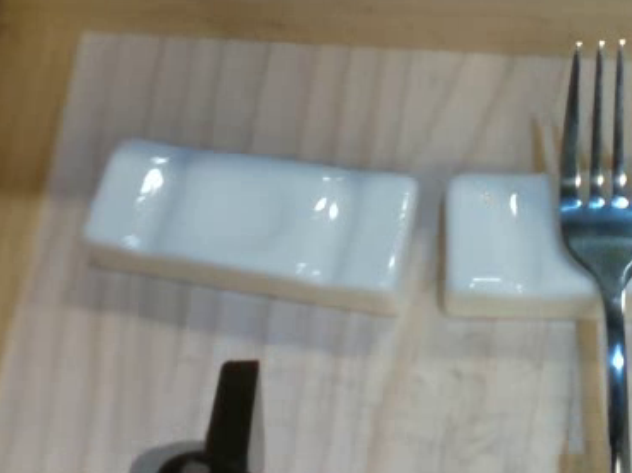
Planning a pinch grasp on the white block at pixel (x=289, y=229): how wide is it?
0.04 m
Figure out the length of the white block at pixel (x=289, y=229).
0.10 m
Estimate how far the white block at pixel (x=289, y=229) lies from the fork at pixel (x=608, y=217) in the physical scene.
0.10 m
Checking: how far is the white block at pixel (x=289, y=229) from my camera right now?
0.32 m
